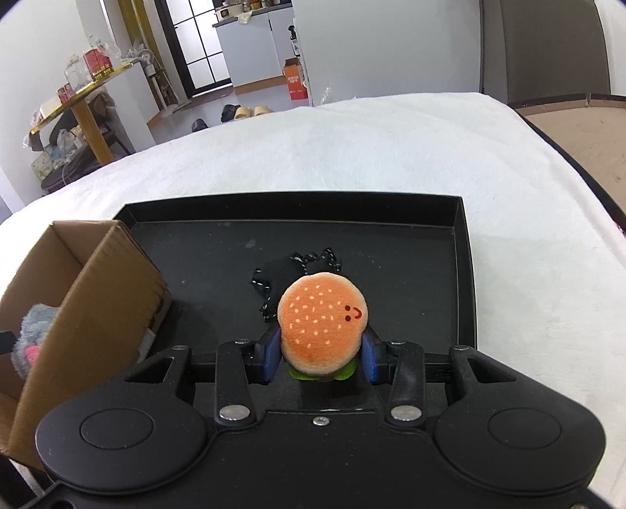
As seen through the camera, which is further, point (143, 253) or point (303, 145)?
point (303, 145)

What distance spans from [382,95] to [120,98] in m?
1.414

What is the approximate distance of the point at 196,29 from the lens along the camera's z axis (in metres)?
1.978

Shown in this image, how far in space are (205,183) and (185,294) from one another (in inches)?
7.64

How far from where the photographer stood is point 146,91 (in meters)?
2.007

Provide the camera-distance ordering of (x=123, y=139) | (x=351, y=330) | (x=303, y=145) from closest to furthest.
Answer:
(x=351, y=330), (x=303, y=145), (x=123, y=139)

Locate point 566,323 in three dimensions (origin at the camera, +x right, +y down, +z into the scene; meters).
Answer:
(0.168, 0.046, 0.143)

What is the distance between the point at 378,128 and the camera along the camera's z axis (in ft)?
1.222

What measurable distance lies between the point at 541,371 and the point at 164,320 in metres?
0.277

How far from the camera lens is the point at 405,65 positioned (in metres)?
1.088

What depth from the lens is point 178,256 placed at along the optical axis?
259 mm

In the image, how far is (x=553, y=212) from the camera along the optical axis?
0.207 metres

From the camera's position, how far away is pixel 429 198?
208mm

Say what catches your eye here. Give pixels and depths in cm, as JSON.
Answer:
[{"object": "orange box", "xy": [295, 80], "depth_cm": 164.9}, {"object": "plush hamburger", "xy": [323, 327], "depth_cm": 11.1}, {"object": "black tray", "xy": [464, 274], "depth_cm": 17.9}]

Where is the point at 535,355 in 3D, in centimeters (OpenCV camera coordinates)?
(13.4, 6.2, 13.9)

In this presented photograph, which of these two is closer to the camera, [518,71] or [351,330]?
[351,330]

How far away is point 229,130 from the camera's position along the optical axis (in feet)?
1.574

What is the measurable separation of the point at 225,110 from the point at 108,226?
1.884 metres
